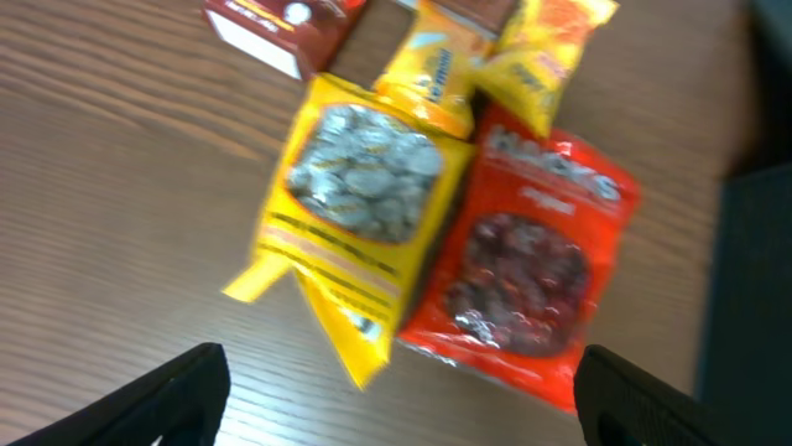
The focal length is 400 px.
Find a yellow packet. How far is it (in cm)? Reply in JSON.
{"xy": [369, 171], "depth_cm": 22.6}
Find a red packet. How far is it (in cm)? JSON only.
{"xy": [524, 266], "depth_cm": 23.1}
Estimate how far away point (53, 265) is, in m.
0.226
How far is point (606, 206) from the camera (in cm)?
24.4
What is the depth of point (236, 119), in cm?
25.0
